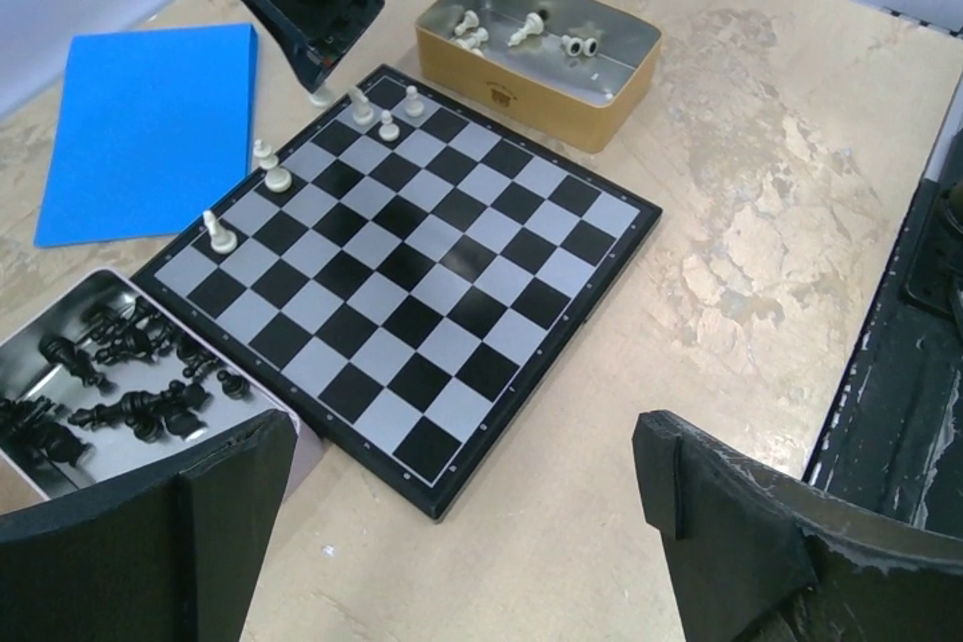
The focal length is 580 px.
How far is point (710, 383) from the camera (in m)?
0.393
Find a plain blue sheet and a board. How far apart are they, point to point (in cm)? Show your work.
Plain blue sheet: at (151, 154), depth ≈ 47.4 cm
Board: at (399, 297), depth ≈ 40.2 cm
Offset in the image plane ≈ 25.2 cm
Depth offset = 47.4 - 40.2 = 7.2 cm
Distance = √(offset in the image plane² + depth offset²) = √(25.2² + 7.2²) = 26.2 cm
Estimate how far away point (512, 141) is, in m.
0.472
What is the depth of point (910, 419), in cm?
37.7
